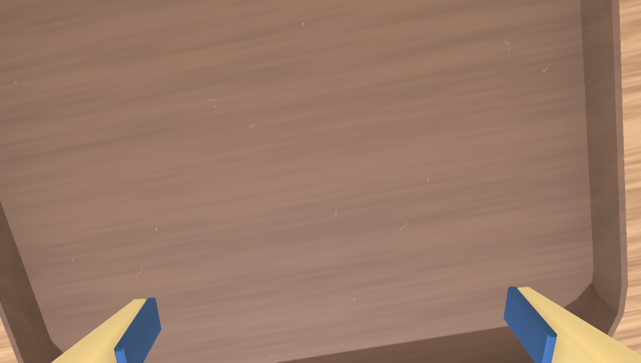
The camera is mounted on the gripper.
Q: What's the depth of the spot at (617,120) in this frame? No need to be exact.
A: 0.15 m
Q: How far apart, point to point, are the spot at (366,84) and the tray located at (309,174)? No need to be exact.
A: 0.05 m
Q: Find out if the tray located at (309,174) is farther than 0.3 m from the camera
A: No
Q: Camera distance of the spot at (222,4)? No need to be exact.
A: 0.16 m
